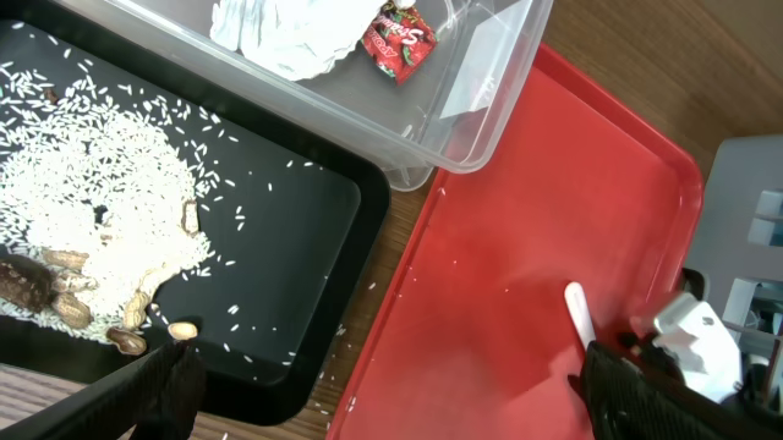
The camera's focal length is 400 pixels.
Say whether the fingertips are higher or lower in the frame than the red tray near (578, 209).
Lower.
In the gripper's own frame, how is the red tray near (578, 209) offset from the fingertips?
17.9 centimeters to the right, then 8.6 centimeters down, then 27.9 centimeters forward.
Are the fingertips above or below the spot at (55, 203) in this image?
Below.
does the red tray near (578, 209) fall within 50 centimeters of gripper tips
Yep.
